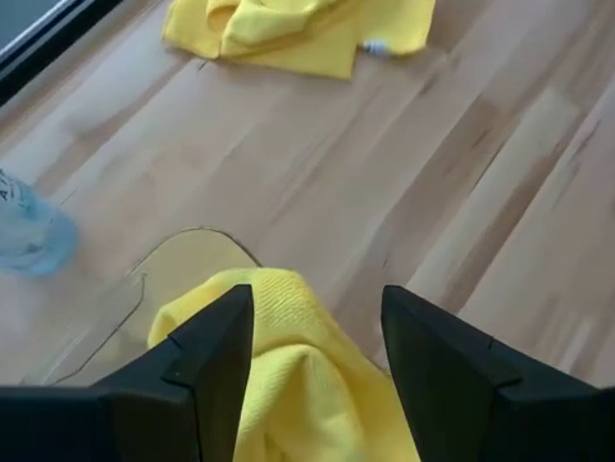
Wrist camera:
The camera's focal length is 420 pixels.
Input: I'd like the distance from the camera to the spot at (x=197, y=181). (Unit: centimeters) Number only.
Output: 33.9
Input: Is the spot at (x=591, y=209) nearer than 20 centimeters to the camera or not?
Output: Nope.
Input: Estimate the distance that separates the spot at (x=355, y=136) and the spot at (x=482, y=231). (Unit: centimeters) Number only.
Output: 13.1
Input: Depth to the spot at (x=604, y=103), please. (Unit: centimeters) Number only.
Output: 39.1
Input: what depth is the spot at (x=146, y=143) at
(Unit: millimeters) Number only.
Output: 345
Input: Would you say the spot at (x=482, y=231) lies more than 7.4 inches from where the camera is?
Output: Yep.
